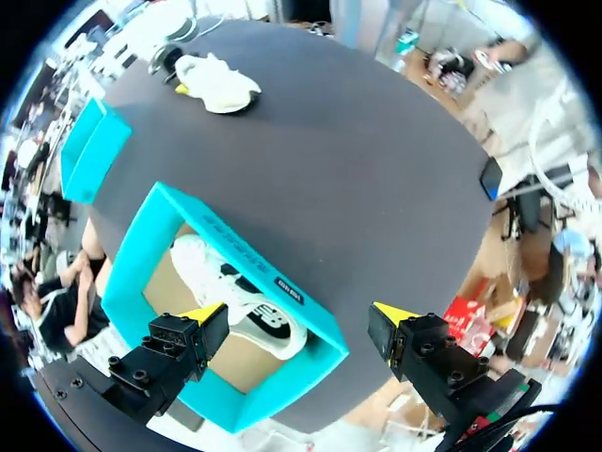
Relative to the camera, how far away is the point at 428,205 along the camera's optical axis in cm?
37.0

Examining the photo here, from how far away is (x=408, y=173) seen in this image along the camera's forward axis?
0.376 m

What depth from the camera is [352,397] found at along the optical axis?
339mm

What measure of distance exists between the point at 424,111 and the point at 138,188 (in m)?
0.792

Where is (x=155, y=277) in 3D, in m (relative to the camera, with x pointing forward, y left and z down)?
(0.364, 0.333, 0.108)

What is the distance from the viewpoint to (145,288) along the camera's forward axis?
362 millimetres

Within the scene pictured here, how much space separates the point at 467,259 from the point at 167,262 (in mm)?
707

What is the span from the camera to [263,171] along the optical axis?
0.382 metres

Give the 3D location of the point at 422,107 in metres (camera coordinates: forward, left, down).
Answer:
(0.390, -0.338, -0.336)

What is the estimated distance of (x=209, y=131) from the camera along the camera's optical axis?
0.395 meters

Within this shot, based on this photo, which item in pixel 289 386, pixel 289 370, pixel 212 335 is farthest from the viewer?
pixel 289 370

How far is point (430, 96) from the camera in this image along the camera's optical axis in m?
0.393

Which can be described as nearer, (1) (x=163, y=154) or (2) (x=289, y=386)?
(2) (x=289, y=386)

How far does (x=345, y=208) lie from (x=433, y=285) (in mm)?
265

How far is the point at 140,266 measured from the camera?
1.016 ft

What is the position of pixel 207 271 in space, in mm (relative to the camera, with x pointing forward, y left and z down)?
(283, 143, 64)

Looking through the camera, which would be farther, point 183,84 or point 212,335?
point 183,84

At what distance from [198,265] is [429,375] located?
318 millimetres

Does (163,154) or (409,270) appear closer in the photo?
(409,270)

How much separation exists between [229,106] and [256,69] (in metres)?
0.185

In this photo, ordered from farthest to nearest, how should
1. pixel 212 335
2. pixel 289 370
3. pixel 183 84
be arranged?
pixel 183 84 > pixel 289 370 > pixel 212 335

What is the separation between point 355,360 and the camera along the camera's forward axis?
0.348 metres

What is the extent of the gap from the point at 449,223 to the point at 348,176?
0.265 m
